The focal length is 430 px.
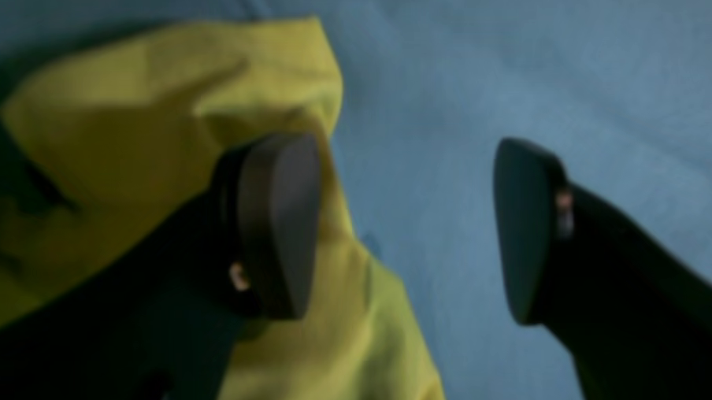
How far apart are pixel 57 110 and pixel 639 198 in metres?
0.228

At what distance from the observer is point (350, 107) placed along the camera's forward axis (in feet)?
0.574

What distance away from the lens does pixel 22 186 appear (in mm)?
172

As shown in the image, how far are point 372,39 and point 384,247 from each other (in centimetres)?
8.5

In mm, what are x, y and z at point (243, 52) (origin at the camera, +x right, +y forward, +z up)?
(-40, 161, 54)

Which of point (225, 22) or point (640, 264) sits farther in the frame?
point (225, 22)

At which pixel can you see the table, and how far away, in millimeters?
[528,24], 173 millimeters

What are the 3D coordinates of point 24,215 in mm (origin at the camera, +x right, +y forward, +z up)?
(-117, 167, -5)

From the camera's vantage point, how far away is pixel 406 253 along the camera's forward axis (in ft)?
0.597

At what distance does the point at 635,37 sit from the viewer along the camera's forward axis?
17.5 cm

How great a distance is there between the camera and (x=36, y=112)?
14.9cm

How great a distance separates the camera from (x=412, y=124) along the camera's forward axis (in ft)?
0.579

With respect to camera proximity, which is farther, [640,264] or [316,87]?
[316,87]

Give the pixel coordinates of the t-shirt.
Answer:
(157,120)

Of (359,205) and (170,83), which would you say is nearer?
(170,83)

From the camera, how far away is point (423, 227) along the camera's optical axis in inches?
7.13

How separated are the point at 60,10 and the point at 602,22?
213 mm

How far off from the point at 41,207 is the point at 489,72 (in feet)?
0.582

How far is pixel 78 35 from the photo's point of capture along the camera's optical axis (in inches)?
6.63
